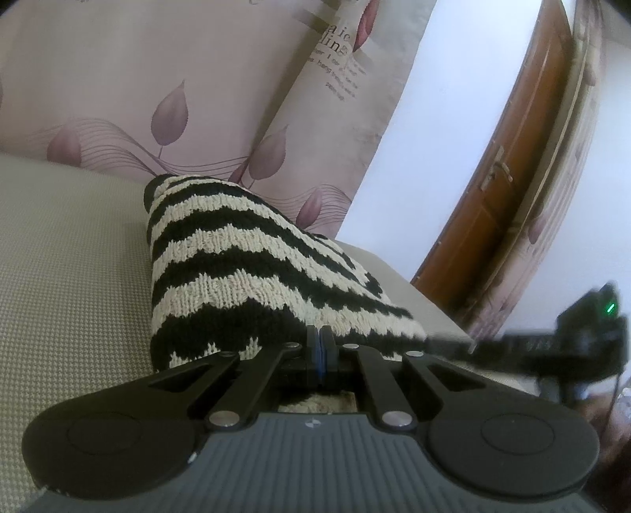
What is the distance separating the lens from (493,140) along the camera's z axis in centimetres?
72.2

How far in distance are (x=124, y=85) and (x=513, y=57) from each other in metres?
1.01

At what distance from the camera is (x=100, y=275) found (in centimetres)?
17.5

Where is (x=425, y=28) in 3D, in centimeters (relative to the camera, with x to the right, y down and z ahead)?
(22.6, -46.3, 41.2)

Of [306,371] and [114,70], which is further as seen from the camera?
[114,70]

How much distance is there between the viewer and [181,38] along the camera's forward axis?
272 mm

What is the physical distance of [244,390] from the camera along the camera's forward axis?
69mm

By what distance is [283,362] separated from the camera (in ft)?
0.31

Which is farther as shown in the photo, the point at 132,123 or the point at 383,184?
the point at 383,184

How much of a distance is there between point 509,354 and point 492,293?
1.04m

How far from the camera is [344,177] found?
0.53 m

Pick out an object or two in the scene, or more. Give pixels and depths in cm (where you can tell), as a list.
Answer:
- green light (611, 307)
- wooden door (513, 170): 86.8 cm

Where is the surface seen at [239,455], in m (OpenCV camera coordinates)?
(-0.014, 0.037, 0.046)

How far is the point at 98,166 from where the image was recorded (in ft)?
1.01

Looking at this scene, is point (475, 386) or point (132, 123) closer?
point (475, 386)

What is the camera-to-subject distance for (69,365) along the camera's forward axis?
0.352 feet

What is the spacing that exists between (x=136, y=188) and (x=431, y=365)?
384 millimetres

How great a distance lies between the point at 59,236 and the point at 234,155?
11.51 inches
